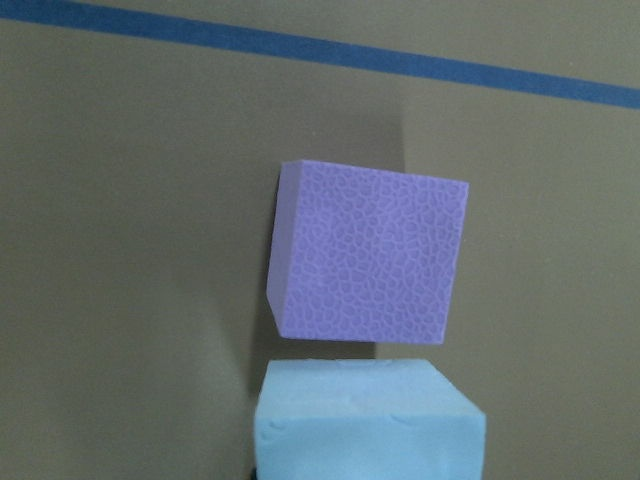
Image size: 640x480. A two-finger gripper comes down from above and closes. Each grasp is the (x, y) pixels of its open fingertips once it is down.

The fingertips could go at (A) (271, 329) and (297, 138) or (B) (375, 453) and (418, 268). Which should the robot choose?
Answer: A

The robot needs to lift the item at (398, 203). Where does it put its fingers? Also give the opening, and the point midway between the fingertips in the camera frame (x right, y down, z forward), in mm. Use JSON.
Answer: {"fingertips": [[337, 342], [368, 139]], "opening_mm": 84, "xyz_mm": [13, 2, 187]}

